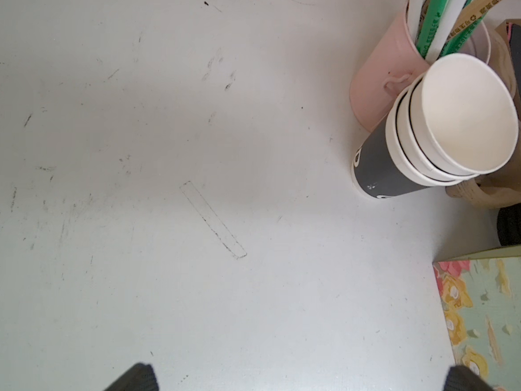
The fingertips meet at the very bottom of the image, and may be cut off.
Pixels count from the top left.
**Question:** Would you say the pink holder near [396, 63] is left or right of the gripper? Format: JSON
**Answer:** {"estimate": "right"}

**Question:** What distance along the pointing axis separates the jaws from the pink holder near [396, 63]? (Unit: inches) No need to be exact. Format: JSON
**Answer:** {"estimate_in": 10}

